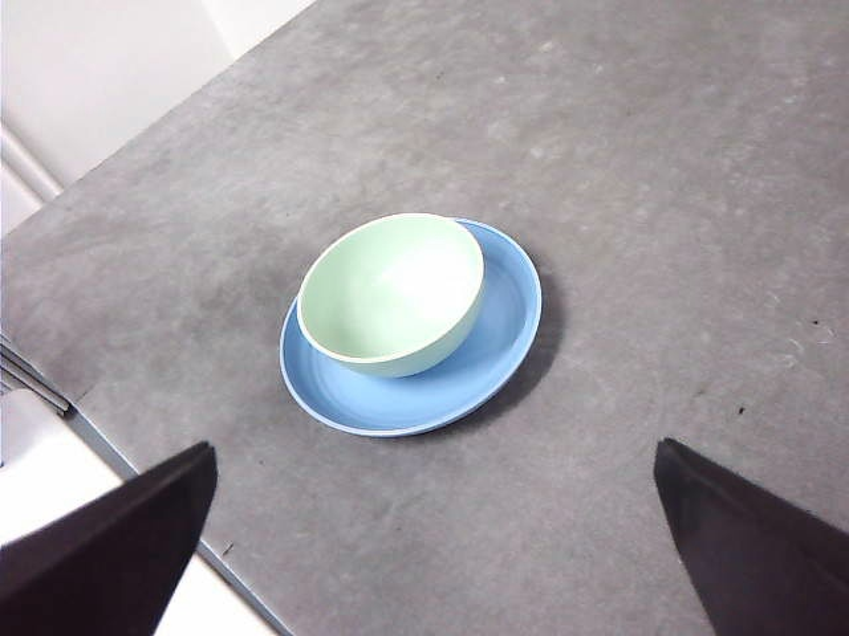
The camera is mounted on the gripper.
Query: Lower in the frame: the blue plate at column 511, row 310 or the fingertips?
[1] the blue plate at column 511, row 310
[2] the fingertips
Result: 2
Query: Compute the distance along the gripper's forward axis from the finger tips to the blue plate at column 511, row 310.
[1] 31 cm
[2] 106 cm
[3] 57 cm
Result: 1
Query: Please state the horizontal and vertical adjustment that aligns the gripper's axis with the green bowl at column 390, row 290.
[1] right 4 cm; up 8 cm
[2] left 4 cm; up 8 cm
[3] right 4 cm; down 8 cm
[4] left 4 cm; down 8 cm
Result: 4
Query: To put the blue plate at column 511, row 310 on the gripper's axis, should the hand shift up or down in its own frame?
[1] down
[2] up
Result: 1
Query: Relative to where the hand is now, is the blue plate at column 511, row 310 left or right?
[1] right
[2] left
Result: 1
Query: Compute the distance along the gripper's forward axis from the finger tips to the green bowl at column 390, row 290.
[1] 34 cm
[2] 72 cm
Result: 1
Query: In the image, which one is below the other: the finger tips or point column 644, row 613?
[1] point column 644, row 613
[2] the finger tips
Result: 1
